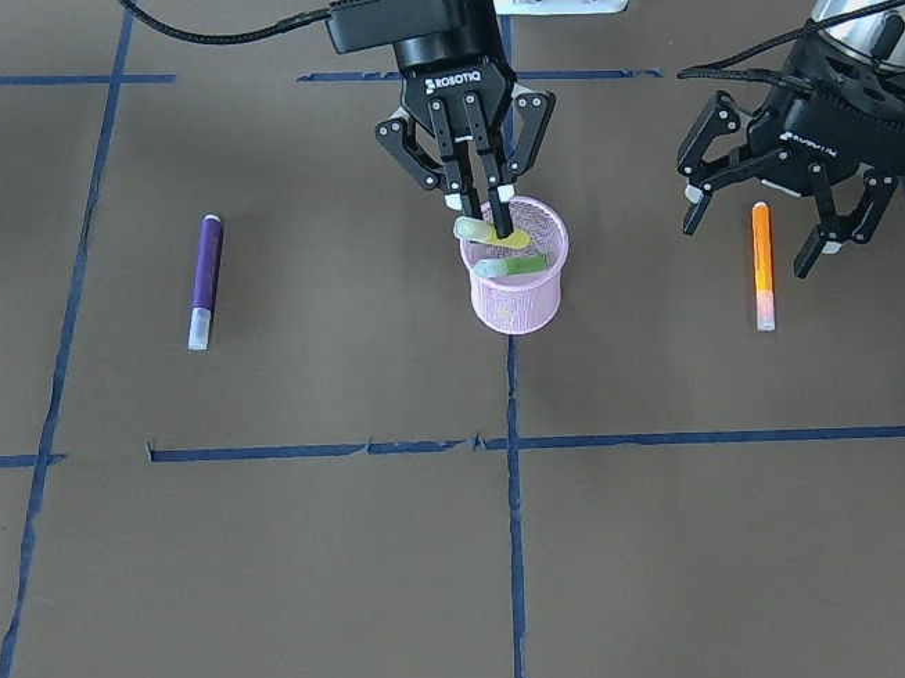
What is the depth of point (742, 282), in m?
0.91
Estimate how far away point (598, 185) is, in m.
0.94
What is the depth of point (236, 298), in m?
0.88
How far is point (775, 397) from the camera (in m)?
0.86
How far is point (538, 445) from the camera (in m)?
0.83
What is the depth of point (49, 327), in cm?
85.7
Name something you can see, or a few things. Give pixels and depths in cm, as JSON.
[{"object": "purple highlighter pen", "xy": [208, 264], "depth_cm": 88.3}]
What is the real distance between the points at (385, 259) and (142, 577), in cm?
34.2
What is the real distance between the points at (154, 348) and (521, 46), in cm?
47.7
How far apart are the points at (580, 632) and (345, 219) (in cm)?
44.0
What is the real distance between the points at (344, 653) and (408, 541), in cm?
10.0
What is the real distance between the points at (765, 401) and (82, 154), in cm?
69.6
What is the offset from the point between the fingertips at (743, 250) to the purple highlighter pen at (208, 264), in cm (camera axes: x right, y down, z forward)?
-46.6, 0.0, 16.0
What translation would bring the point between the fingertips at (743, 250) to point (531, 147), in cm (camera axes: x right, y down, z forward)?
-15.7, -6.7, -5.4
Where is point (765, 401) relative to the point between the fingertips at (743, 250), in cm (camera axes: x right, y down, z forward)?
4.3, 12.4, 13.5
